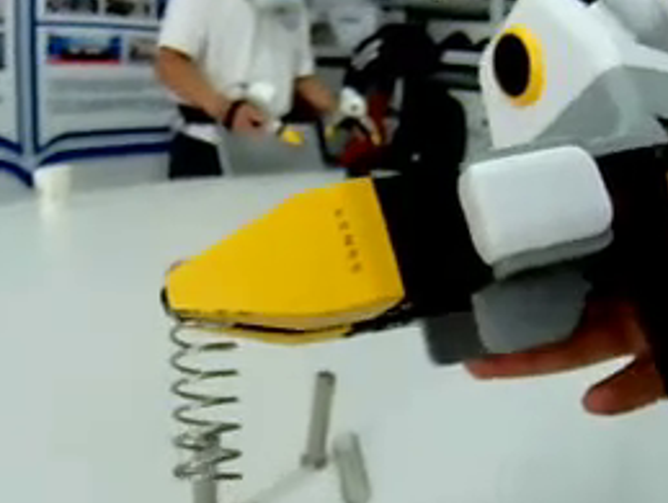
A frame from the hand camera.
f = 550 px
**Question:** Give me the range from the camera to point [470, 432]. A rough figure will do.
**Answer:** 0.35 metres, roughly.

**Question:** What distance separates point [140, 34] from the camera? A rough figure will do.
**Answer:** Depth: 2.36 metres.

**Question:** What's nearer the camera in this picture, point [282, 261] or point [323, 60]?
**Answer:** Point [282, 261] is closest.

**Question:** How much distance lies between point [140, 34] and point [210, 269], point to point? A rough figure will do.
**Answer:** Estimated: 2.62 metres.

